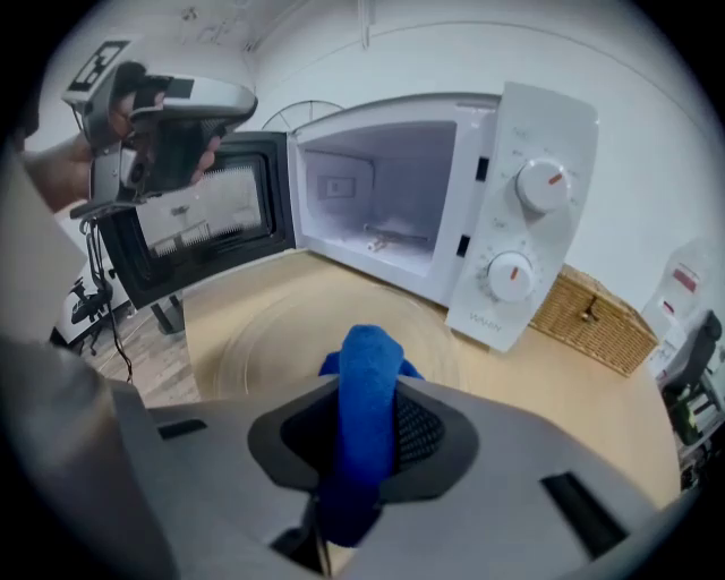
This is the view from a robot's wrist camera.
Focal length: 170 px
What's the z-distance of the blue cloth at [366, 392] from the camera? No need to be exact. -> 0.08 m
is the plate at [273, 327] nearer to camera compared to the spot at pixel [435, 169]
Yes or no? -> yes
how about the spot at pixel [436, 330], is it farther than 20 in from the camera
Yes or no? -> no
